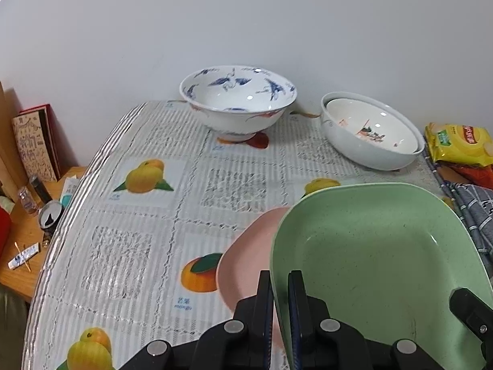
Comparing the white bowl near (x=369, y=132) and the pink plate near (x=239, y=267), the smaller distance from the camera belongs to the pink plate.
